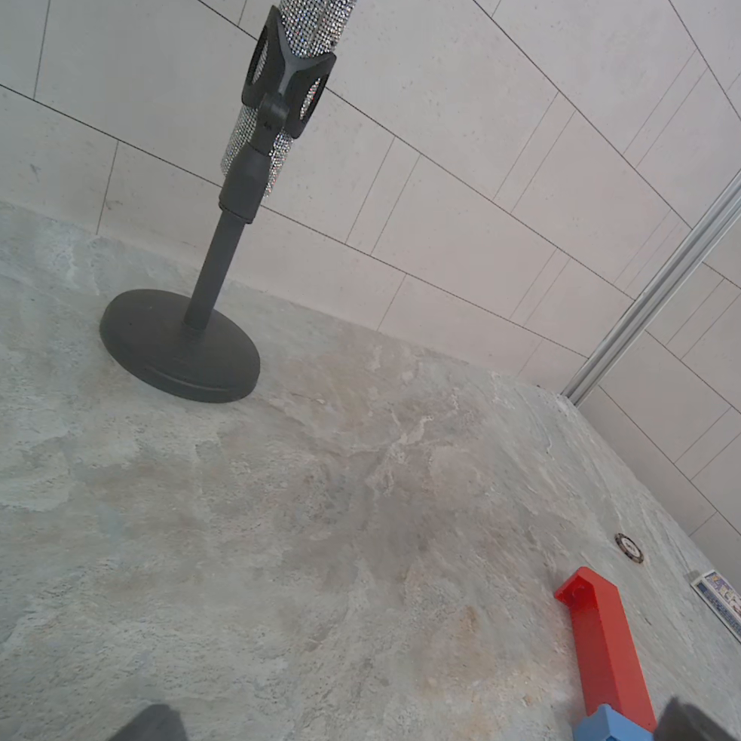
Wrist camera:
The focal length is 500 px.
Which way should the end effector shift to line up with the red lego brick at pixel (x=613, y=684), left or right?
right
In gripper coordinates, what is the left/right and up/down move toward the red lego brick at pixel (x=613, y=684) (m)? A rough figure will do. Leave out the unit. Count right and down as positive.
(0.12, 0.20)
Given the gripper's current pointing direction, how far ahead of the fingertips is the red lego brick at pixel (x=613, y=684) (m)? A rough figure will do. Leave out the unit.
0.16
